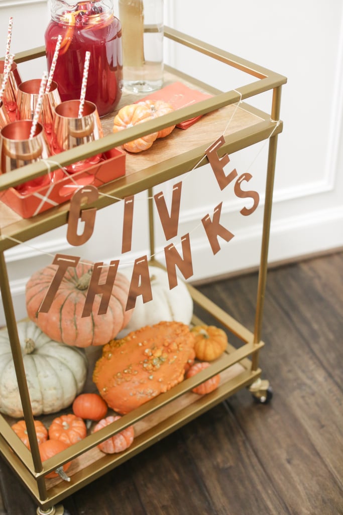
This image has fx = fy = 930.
The depth of the large orange pumpkin at (74, 304) is 2.12 meters.
Between the striped paper straw at (38, 104) and the spot at (75, 303), the object deeper in the scene is the spot at (75, 303).
Looking through the camera, the paper letter garland at (168, 231) is about 1.77 meters away.
Looking at the copper metallic letter at (84, 216) and the white pumpkin at (160, 302), what sits nearer the lens is the copper metallic letter.
The spot at (338, 336) sits 2.56 meters from the camera.
From where the picture was taken, the spot at (164, 373) is about 2.13 meters away.
From the viewpoint of this photo, the spot at (47, 196) is 1.64 meters away.
The real-world distance between the copper metallic letter at (84, 216) and the large orange pumpkin at (74, 304) is approximately 0.48 meters.
